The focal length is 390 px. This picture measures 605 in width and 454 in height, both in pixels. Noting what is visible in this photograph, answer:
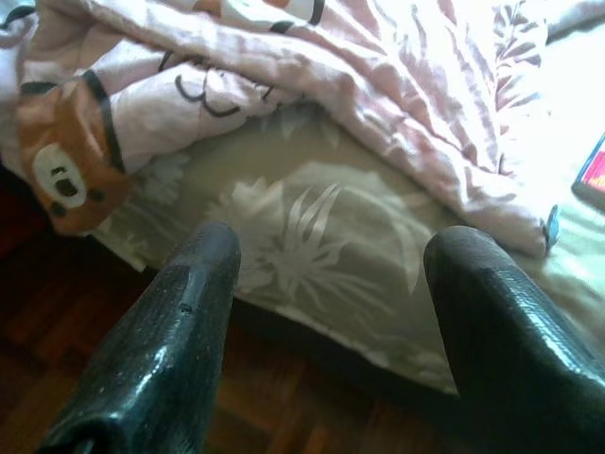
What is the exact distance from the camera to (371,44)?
0.33m

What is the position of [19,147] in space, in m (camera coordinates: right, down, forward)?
(-0.246, -0.070, 0.327)

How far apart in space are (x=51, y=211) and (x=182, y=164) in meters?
0.12

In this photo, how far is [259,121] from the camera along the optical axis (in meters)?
0.34

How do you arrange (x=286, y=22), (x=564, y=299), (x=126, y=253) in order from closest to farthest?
(x=564, y=299) < (x=286, y=22) < (x=126, y=253)

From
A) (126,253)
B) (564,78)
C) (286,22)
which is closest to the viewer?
(286,22)

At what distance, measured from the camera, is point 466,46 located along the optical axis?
1.183 feet

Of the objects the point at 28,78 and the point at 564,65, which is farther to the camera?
the point at 564,65

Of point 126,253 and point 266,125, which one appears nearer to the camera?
point 266,125

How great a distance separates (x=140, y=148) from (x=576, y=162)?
0.37 m

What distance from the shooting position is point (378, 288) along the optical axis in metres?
0.33

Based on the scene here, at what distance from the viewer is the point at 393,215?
0.31 meters

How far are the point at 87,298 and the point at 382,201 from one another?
2.341ft

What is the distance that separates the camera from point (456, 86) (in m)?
0.33

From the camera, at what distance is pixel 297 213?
0.32 meters

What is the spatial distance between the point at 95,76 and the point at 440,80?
28.9 cm

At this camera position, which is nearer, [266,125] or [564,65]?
[266,125]

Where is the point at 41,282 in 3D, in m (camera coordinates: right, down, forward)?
(-0.551, 0.114, 0.792)

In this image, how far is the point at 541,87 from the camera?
355mm

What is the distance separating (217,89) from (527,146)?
0.852ft

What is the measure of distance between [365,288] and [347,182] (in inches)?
3.78

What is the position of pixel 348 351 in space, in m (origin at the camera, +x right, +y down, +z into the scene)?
(0.052, 0.147, 0.453)

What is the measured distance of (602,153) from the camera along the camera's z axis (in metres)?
0.33
